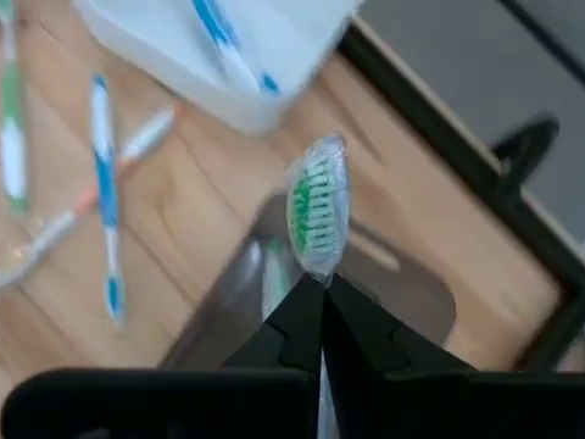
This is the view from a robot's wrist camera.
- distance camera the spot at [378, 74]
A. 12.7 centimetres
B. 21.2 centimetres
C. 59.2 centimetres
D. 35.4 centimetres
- D. 35.4 centimetres
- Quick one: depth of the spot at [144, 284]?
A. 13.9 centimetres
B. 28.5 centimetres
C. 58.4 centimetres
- B. 28.5 centimetres
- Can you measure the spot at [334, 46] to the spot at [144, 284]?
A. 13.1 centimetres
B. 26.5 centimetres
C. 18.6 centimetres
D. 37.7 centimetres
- B. 26.5 centimetres
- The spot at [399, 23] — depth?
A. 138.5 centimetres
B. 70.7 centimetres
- A. 138.5 centimetres
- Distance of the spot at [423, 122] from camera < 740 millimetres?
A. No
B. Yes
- B. Yes
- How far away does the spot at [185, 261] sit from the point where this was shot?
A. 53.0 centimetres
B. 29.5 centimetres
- B. 29.5 centimetres
